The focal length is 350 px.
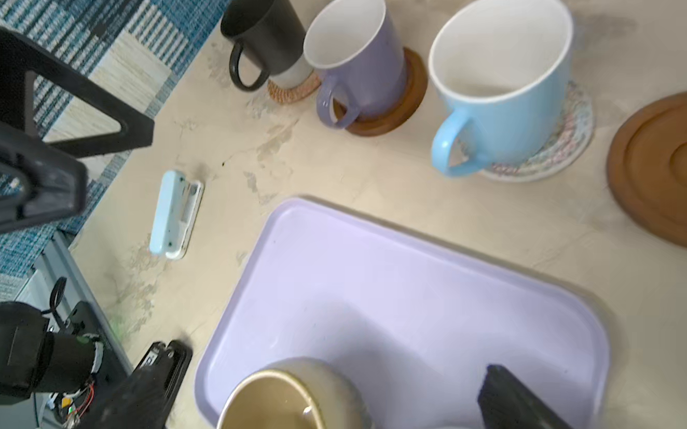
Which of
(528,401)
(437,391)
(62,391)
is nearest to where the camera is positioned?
(528,401)

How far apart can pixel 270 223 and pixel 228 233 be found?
7.2cm

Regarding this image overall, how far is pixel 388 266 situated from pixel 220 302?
0.201m

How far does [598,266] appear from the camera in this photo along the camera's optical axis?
25.9 centimetres

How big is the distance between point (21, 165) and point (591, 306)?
0.310m

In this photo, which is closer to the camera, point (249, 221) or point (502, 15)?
point (502, 15)

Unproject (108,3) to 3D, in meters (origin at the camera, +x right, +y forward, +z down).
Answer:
(-0.412, 0.565, -0.345)

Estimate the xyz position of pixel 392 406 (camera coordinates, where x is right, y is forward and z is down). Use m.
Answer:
(0.036, 0.282, 0.137)

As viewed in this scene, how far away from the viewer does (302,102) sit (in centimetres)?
45.6

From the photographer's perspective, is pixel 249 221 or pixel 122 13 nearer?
pixel 249 221

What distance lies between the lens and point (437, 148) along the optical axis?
0.237m

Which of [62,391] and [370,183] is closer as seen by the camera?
[370,183]

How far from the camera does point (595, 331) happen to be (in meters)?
0.240

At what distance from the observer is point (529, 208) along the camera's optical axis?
291 mm

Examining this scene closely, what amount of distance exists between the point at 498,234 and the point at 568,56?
13.2 cm

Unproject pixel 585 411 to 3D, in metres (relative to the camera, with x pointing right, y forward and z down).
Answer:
(0.146, 0.232, 0.111)

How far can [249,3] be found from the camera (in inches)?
16.55

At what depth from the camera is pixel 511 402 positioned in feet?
0.283

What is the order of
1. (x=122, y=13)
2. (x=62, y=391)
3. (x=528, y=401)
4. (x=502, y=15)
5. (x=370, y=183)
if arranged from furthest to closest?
(x=122, y=13) > (x=62, y=391) > (x=370, y=183) > (x=502, y=15) > (x=528, y=401)

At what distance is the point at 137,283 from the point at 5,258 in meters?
0.341

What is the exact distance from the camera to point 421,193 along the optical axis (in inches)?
13.25

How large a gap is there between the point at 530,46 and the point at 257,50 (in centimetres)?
28.4

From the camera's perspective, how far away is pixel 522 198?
0.296m
